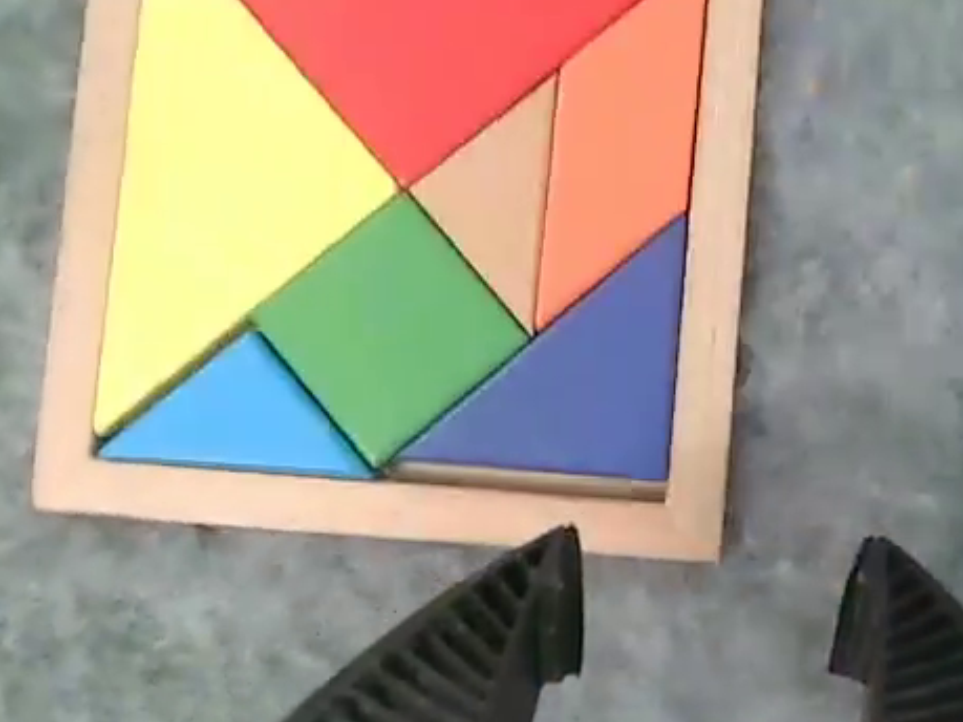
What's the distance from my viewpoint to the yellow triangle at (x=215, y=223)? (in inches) 6.7 in
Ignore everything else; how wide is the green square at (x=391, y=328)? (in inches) 1.4 in
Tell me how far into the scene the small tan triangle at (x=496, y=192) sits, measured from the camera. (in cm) 17.1 cm
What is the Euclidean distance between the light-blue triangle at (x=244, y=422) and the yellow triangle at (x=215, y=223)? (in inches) 1.4 in
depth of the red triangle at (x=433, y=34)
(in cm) 17.3 cm
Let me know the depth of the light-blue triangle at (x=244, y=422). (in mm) 168 mm
